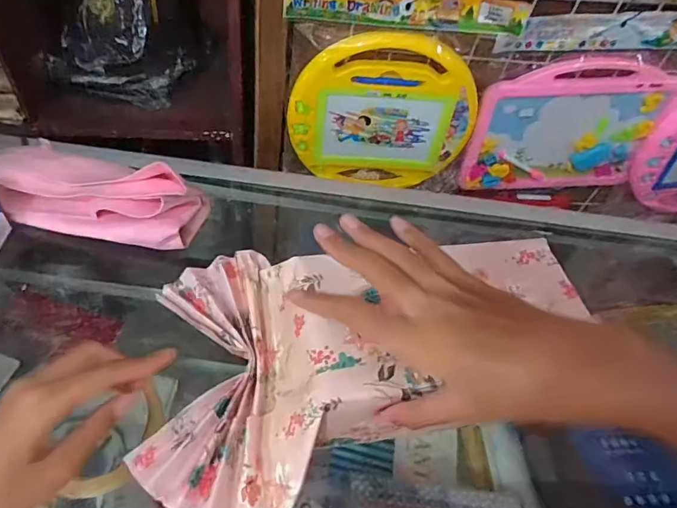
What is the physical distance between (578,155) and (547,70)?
0.640ft

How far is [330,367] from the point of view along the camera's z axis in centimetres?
30.0

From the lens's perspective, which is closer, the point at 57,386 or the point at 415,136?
the point at 57,386

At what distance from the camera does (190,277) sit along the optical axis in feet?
1.294

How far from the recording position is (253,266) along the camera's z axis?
39.8 centimetres

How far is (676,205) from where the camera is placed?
3.071 feet

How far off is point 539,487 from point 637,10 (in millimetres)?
595

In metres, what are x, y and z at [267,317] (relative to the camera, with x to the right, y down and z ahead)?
(-0.058, 0.050, 0.377)

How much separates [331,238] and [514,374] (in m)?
0.128

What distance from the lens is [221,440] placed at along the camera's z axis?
319mm

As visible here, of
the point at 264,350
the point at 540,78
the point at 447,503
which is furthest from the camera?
the point at 540,78

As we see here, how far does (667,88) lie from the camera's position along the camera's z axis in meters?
0.723

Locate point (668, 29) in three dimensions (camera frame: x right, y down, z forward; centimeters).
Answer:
(43.9, -30.3, 66.1)

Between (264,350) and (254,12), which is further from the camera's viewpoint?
(254,12)

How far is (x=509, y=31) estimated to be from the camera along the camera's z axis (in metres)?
0.626

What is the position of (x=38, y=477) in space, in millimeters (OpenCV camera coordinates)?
(-162, 119, 248)

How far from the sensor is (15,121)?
72.0cm

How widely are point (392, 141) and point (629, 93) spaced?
0.351m

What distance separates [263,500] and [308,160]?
569mm

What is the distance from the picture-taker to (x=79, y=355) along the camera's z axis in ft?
0.922

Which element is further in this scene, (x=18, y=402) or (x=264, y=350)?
(x=264, y=350)

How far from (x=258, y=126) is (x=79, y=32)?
1.046ft

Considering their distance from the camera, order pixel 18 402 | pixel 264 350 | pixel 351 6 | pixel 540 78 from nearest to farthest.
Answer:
1. pixel 18 402
2. pixel 264 350
3. pixel 351 6
4. pixel 540 78
